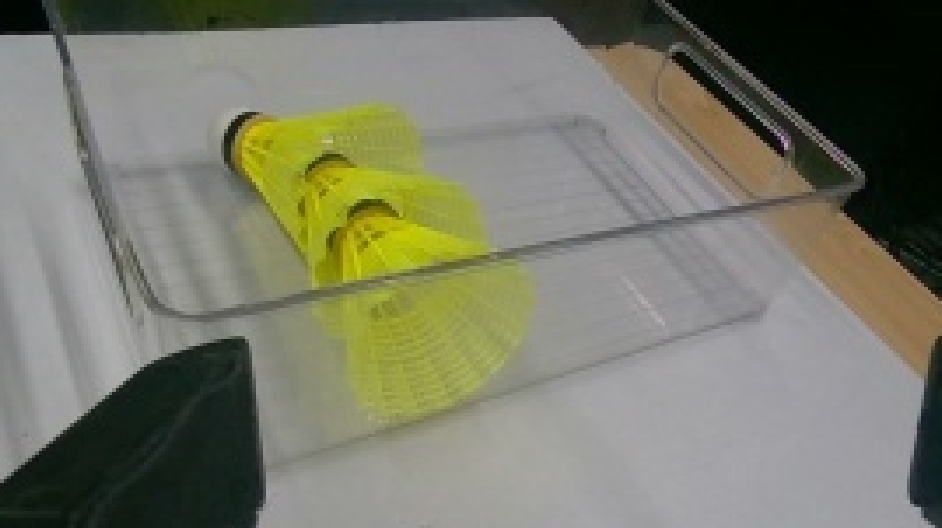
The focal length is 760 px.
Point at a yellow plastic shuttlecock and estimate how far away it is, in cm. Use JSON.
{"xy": [379, 222], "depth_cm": 24.2}
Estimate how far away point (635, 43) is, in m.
0.407
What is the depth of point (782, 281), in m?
0.327
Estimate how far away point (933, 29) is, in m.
1.279
